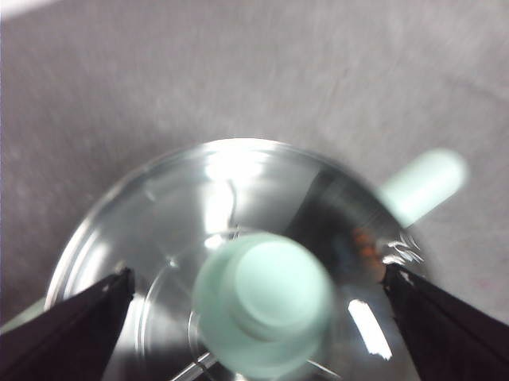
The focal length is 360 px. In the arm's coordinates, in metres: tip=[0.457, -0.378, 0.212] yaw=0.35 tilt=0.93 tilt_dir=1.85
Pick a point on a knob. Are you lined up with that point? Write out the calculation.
Knob: at (263, 305)
Spot straight below the gripper: (263, 277)
Error right in the picture ≈ -0.001 m
Error up in the picture ≈ -0.012 m
Picture right, in the arm's axes = (cos(yaw), sin(yaw)) = (cos(0.35), sin(0.35)) = (0.939, 0.343)
Picture up, in the arm's axes = (-sin(yaw), cos(yaw)) = (-0.343, 0.939)
Move = error right × picture right + error up × picture up = -0.001 × (0.939, 0.343) + (-0.012) × (-0.343, 0.939) = (0.003, -0.012) m
Target = tip + move = (0.457, -0.378) + (0.003, -0.012) = (0.460, -0.390) m
Distance to move = √(0.003² + (-0.012)²) = 0.012 m
Lined up (within 0.02 m)? 0.012 < 0.02, so yes
